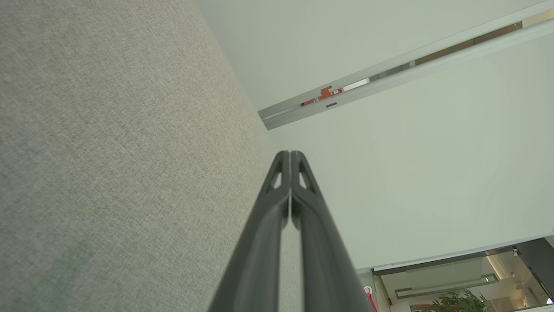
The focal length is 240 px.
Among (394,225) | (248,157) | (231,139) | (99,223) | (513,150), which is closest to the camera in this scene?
(99,223)

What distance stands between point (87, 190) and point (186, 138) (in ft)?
0.34

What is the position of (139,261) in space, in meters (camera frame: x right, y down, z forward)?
(-0.098, 0.075, 0.170)

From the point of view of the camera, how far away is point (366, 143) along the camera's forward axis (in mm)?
812

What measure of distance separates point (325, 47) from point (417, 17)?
9.86 inches

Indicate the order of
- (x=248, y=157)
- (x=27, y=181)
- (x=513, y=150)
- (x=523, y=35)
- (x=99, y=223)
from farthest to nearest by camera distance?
(x=513, y=150), (x=523, y=35), (x=248, y=157), (x=99, y=223), (x=27, y=181)

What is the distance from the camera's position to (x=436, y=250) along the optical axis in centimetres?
109.1

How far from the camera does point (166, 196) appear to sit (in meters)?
0.20

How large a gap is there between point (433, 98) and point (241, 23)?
0.62 metres

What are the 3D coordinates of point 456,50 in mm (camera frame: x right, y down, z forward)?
(509, -298, 628)

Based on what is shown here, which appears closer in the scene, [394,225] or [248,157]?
[248,157]

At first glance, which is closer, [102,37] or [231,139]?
[102,37]

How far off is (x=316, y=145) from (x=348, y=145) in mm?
109

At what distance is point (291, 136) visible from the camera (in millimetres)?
829

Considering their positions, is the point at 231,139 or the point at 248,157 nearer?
the point at 231,139

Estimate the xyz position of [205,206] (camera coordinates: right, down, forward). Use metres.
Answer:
(-0.071, 0.050, 0.240)

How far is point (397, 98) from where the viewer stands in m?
0.71

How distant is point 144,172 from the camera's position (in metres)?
0.19

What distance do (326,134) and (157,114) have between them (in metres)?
0.66

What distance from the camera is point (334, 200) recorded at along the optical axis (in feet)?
3.20

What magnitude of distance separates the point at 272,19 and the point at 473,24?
543 mm

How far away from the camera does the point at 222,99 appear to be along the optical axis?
33.3 cm

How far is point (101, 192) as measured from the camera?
0.16 metres
